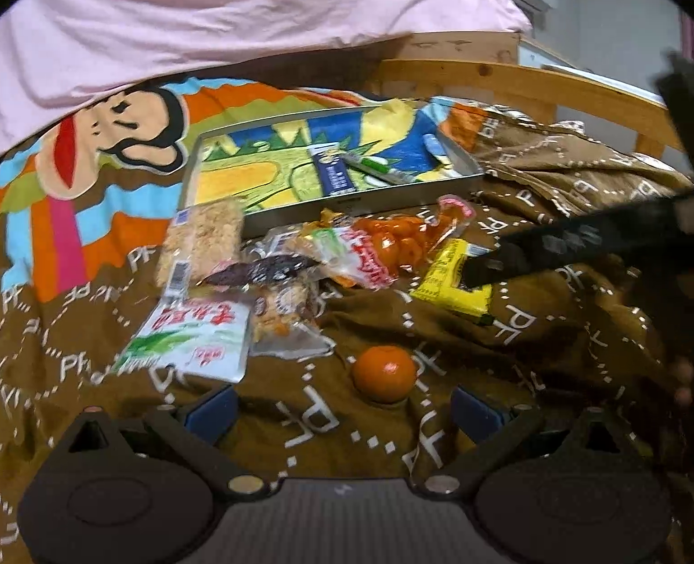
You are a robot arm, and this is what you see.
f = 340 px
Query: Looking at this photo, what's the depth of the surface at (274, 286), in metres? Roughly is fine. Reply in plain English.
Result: Somewhere near 0.23 meters.
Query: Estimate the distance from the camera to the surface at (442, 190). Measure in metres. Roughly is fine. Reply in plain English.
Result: 0.36 meters from the camera.
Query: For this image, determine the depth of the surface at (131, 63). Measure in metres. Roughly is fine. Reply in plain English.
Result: Estimated at 0.46 meters.
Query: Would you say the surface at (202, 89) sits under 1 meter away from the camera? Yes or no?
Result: Yes.
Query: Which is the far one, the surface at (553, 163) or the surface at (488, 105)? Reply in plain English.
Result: I think the surface at (488, 105).
